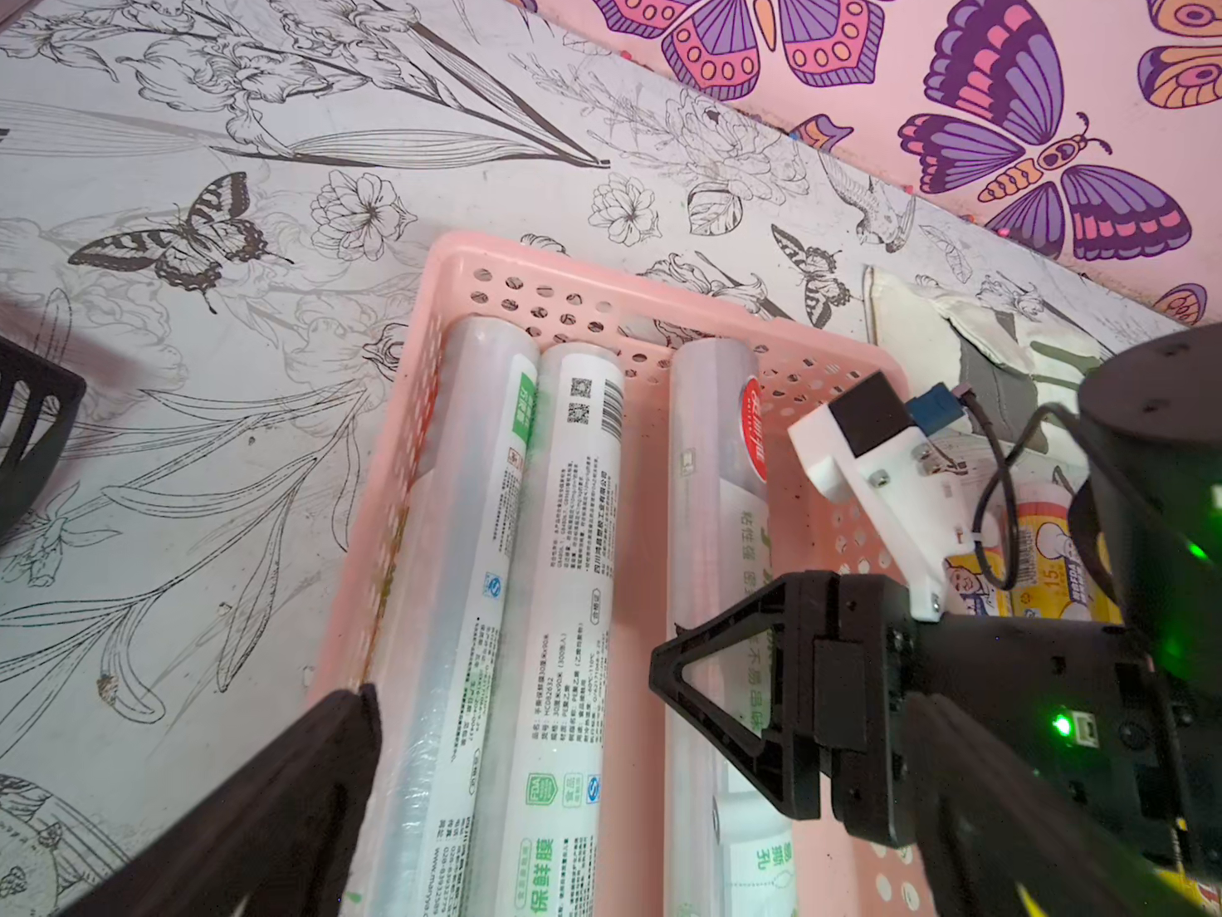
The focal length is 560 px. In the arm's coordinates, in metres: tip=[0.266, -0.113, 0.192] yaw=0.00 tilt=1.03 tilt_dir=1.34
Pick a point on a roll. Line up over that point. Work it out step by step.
Roll: at (432, 669)
Where the gripper would land: (514, 738)
Offset right in the picture ≈ -0.032 m
Offset up in the picture ≈ 0.021 m
Picture right, in the arm's axes = (cos(yaw), sin(yaw)) = (cos(0.00), sin(0.00)) = (1.000, 0.000)
Picture up, in the arm's axes = (-sin(yaw), cos(yaw)) = (0.000, 1.000)
Move = offset right × picture right + offset up × picture up = -0.032 × (1.000, 0.000) + 0.021 × (0.000, 1.000) = (-0.032, 0.021) m
Goal = tip + move = (0.266, -0.113) + (-0.032, 0.021) = (0.234, -0.092) m
Length of the move = √((-0.032)² + 0.021²) = 0.038 m
Lined up before the move (within 0.02 m)? 0.038 ≥ 0.02, so no
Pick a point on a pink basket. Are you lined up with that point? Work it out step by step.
Pink basket: at (570, 299)
Where the gripper would land: (514, 738)
Offset right in the picture ≈ 0.005 m
Offset up in the picture ≈ 0.176 m
Picture right, in the arm's axes = (cos(yaw), sin(yaw)) = (cos(0.00), sin(0.00)) = (1.000, 0.000)
Picture up, in the arm's axes = (-sin(yaw), cos(yaw)) = (0.000, 1.000)
Move = offset right × picture right + offset up × picture up = 0.005 × (1.000, 0.000) + 0.176 × (0.000, 1.000) = (0.005, 0.176) m
Goal = tip + move = (0.266, -0.113) + (0.005, 0.176) = (0.271, 0.063) m
Length of the move = √(0.005² + 0.176²) = 0.176 m
Lined up (within 0.02 m)? 0.176 ≥ 0.02, so no
